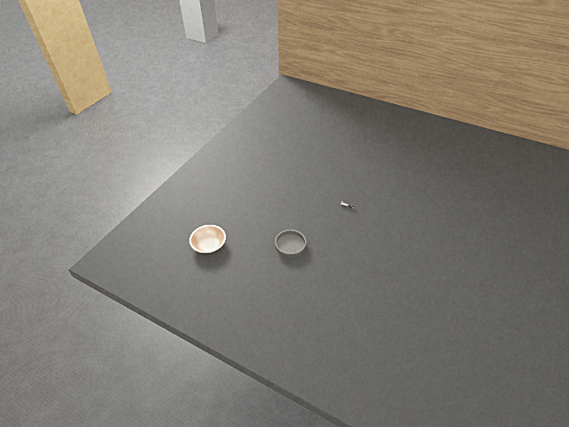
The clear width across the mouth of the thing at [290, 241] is 6.3 cm.
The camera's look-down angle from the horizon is 47°.
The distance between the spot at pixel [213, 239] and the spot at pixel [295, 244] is 18.3 cm.
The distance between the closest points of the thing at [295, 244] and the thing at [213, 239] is 10.8 cm.
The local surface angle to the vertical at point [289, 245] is 90°.
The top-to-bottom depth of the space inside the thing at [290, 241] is 1.1 cm.
